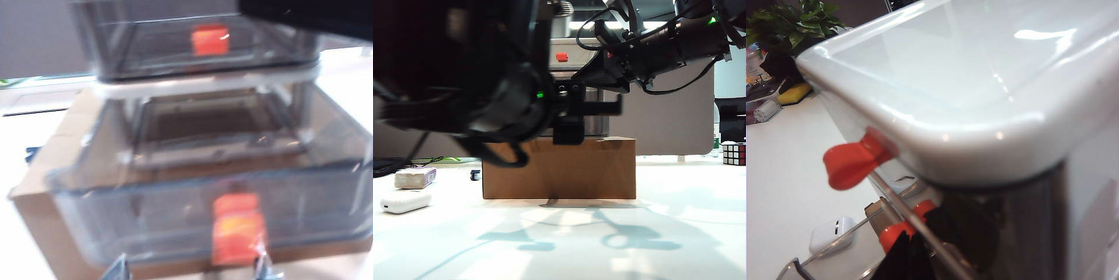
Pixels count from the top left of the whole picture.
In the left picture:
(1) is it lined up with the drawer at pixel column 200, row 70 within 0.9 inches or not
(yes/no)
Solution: No.
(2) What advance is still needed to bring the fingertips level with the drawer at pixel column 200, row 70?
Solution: About 11 centimetres, forward only.
